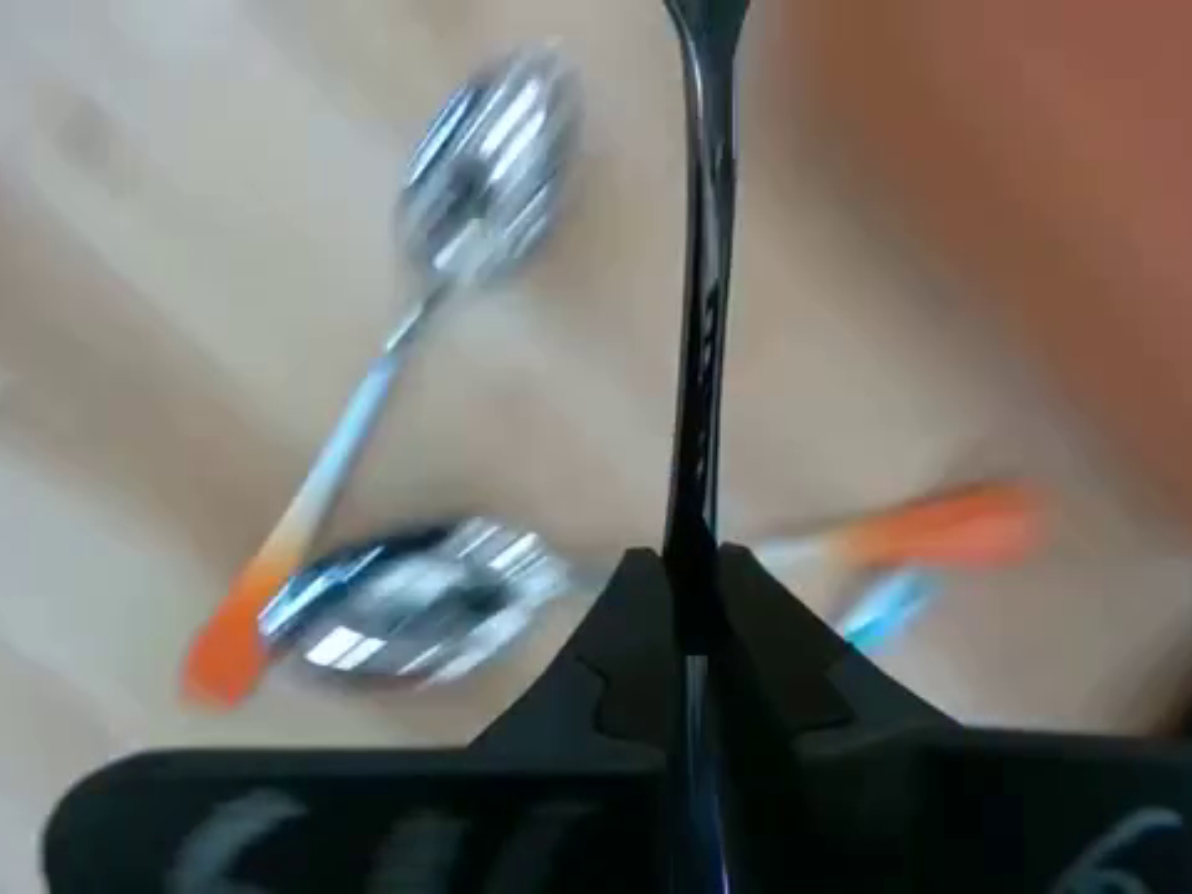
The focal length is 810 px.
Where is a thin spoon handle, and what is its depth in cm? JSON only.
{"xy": [224, 666], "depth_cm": 20.2}
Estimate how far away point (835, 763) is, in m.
0.054
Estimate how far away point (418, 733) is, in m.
0.211
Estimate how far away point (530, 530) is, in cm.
21.2
